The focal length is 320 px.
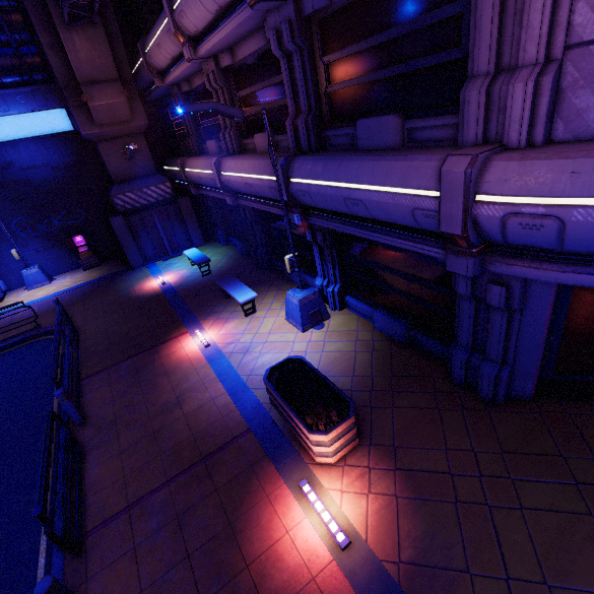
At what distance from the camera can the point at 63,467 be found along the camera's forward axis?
20.8 ft

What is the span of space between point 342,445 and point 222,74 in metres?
11.6

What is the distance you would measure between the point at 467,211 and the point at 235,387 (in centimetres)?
640

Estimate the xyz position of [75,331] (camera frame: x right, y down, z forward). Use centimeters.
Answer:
(-803, 123, 1216)

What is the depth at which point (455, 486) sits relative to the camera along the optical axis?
204 inches

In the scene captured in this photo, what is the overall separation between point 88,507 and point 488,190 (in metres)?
8.43

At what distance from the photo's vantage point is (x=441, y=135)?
527 cm

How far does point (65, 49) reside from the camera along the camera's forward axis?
12.8 m

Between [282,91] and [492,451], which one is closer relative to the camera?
[492,451]

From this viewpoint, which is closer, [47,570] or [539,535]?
[539,535]

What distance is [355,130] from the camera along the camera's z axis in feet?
22.3

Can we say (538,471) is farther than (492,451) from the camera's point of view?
No

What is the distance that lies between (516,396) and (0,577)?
377 inches

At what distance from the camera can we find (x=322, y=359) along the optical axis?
8.39m

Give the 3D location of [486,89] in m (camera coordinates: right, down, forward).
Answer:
(2.51, -2.74, 4.14)

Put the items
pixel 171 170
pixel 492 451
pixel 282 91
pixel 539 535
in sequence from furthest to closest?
pixel 171 170 → pixel 282 91 → pixel 492 451 → pixel 539 535

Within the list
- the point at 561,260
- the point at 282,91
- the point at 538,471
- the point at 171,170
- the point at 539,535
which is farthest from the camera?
the point at 171,170

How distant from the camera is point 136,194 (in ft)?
55.2

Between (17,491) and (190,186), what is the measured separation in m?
13.5

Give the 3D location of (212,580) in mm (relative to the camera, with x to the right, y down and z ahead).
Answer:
(-1200, 4063, 4821)

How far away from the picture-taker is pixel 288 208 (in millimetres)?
8705

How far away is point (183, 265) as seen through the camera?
16.5m

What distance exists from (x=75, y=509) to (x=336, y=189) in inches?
304
